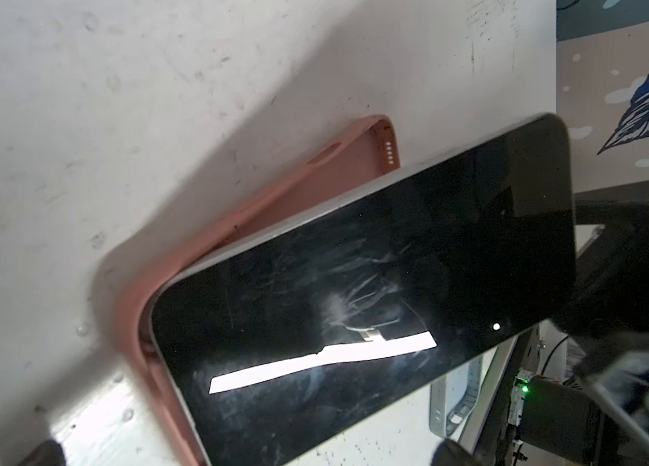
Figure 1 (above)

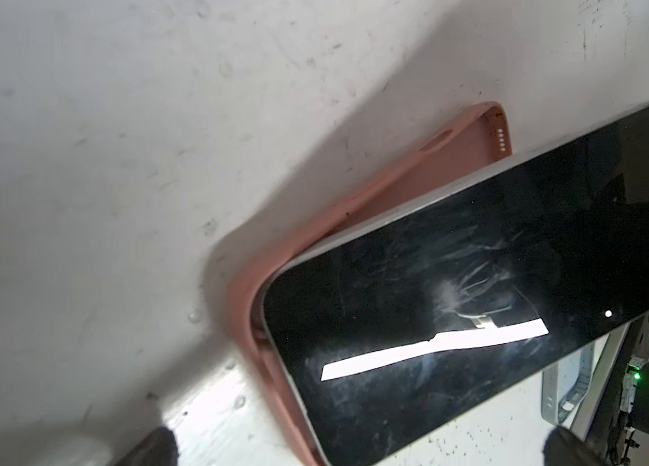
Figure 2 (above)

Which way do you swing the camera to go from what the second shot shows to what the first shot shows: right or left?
right

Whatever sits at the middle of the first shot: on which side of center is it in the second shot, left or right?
right

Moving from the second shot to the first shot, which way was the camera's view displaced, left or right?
right

